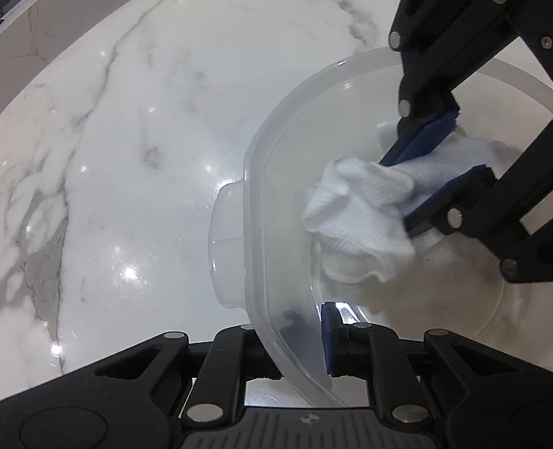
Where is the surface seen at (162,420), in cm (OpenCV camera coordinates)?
(-2.2, 3.6, 5.6)

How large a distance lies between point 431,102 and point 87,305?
18.4 centimetres

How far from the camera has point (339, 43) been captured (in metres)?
0.200

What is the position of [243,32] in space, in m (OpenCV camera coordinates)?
(-0.026, -0.135, 0.221)

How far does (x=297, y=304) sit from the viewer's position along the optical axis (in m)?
0.144

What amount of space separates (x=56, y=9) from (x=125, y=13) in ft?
2.344

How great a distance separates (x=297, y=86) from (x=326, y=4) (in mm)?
94

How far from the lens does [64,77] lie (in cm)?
25.1

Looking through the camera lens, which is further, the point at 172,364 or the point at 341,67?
the point at 341,67

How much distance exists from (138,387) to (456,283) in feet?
0.413

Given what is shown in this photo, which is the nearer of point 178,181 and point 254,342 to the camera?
point 254,342

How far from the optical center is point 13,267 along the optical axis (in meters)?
0.180

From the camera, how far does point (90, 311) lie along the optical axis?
0.520 ft

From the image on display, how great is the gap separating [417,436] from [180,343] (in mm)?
65

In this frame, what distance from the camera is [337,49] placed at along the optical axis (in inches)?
7.79

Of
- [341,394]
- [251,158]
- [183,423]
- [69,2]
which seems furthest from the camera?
[69,2]

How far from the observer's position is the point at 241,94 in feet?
0.639

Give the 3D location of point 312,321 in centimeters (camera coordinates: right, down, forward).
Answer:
(1.5, 4.0, 14.1)

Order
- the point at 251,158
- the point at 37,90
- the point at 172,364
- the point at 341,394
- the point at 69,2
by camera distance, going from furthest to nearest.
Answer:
the point at 69,2 → the point at 37,90 → the point at 251,158 → the point at 341,394 → the point at 172,364

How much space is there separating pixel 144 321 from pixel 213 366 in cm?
8.7

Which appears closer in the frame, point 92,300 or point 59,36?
point 92,300

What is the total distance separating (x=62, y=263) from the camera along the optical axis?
0.173 m

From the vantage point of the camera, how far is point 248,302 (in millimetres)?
143
